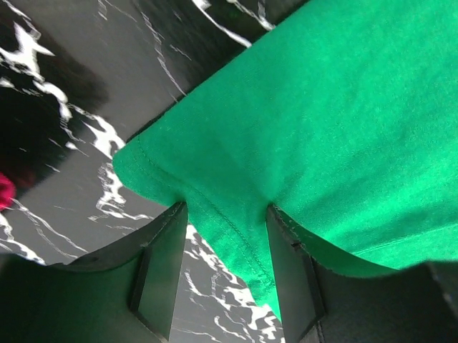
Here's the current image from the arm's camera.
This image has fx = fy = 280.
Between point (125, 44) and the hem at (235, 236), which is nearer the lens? point (125, 44)
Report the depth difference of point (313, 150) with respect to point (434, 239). approximately -1.0 inches
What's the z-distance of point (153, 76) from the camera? approximately 4.6 inches
